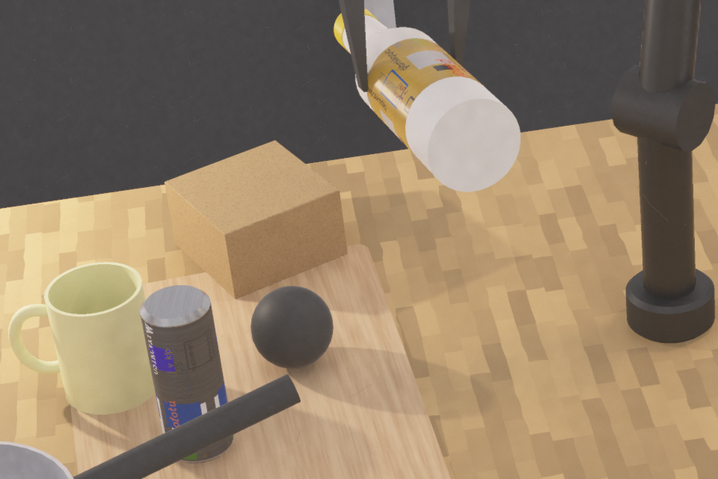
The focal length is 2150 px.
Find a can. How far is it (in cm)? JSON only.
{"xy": [184, 360], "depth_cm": 159.6}
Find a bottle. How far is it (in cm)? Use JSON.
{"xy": [436, 107], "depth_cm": 129.2}
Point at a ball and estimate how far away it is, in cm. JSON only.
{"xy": [292, 327], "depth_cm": 170.2}
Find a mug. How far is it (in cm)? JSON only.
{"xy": [96, 341], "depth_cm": 168.1}
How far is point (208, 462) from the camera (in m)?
1.65
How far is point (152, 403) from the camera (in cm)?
172.5
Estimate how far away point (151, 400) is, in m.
1.73
